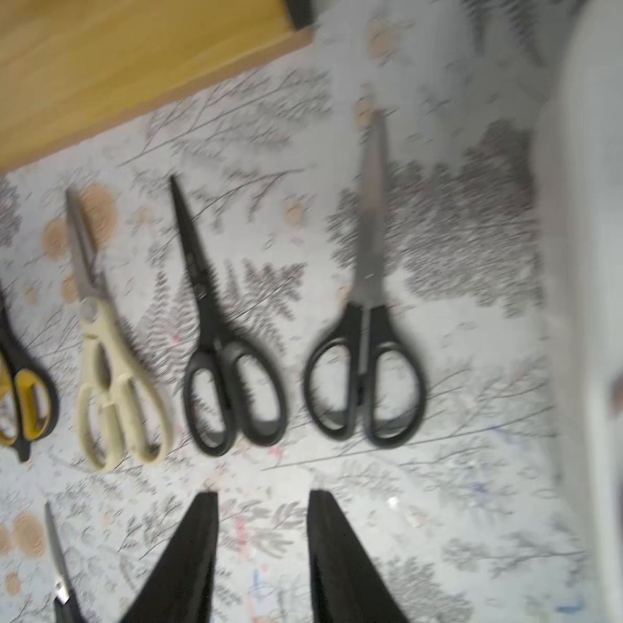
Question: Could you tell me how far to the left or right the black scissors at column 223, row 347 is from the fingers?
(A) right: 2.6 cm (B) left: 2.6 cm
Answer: (B)

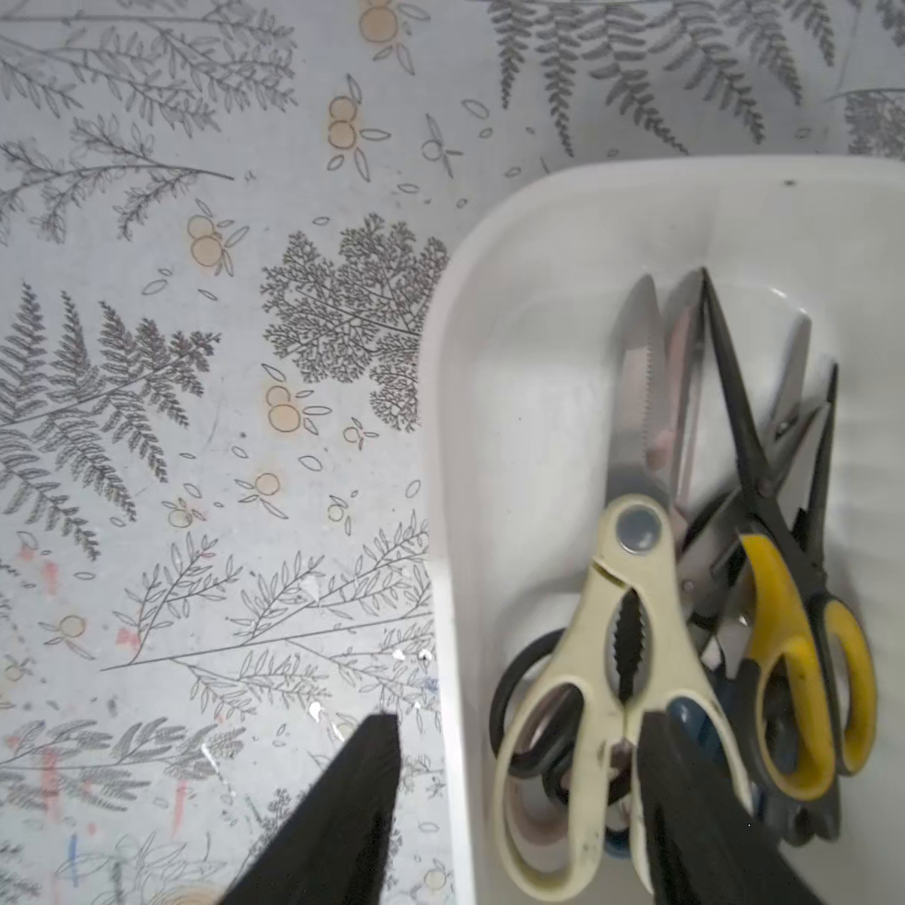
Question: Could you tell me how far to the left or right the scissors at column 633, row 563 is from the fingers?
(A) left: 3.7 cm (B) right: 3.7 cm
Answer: (B)

